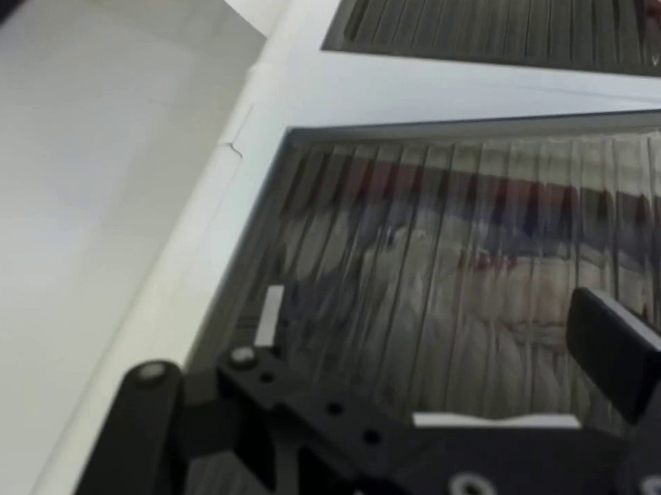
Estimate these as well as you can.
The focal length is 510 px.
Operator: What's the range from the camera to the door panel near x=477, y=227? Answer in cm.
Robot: 22.1 centimeters
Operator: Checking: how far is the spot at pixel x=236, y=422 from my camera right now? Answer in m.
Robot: 0.114 meters
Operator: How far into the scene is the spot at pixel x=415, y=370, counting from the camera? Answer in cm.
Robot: 18.9 centimeters
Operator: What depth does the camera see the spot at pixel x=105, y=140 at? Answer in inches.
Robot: 28.6 inches
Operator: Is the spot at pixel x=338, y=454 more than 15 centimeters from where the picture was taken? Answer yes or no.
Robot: No
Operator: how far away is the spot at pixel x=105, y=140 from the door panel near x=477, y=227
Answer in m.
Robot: 0.651 meters
